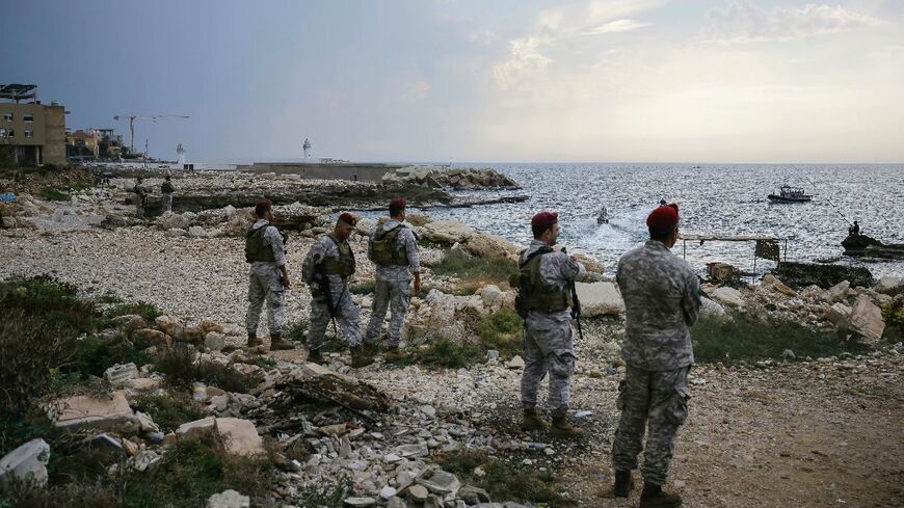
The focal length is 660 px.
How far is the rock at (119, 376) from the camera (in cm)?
645.7
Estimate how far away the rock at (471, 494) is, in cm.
458.6
